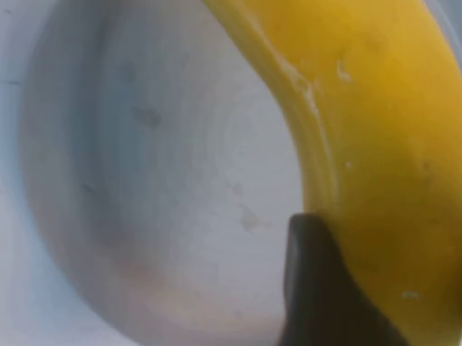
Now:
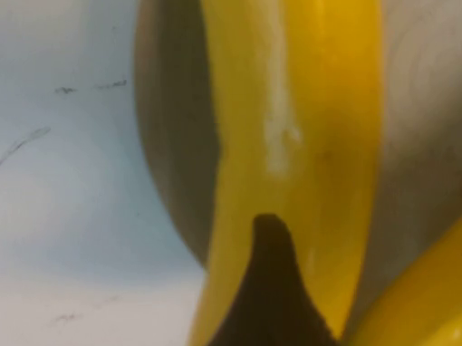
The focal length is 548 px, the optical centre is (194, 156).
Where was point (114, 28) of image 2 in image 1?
[29, 42]
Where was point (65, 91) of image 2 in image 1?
out of view
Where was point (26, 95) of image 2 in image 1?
out of view
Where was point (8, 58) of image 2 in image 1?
out of view
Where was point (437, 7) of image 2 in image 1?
[251, 89]
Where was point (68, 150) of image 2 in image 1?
out of view
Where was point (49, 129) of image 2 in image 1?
out of view
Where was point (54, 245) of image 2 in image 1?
out of view
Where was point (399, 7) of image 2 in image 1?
[227, 83]
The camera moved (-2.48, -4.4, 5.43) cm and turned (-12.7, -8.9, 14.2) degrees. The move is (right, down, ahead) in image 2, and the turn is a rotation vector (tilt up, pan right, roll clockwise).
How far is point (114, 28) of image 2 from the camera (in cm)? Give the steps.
Same point in image 1: (29, 42)
Lens distortion: small
Corrected for the turn = (29, 42) rotated by (12.7, 8.9, -14.2) degrees = (72, -49)
Disparity in y = -49 - 28 = -77 px
Pixels from centre = -49 - 156 = -205 px
Depth = (focal length * move down - pixels from centre * move ahead) / disparity = (548 * (-4.4) - (-205) * 5.43) / (-77) = (-2411.2 - (-1113.15)) / (-77) = -1298.05 / (-77) = 16.9 cm
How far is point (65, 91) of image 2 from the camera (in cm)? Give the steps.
Same point in image 1: out of view, so can't triangulate
Estimated depth: about 18.2 cm
